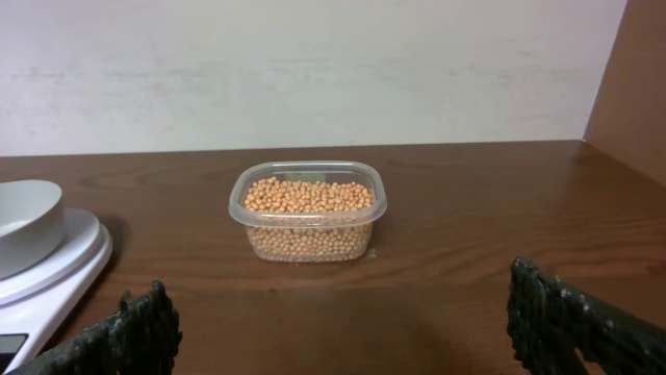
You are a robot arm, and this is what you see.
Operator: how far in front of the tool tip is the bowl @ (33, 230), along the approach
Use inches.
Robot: 6.9 in
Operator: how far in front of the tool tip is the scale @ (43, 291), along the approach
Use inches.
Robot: 6.3 in
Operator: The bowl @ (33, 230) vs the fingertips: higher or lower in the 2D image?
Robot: higher
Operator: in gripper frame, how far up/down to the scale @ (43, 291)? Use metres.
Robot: down by 0.139 m
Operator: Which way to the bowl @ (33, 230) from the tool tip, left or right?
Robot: left
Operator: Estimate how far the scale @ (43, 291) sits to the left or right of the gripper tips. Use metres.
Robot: left by 0.258 m
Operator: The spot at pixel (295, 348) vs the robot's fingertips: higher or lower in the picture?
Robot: lower
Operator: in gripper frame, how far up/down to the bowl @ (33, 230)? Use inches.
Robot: down by 3.4 in
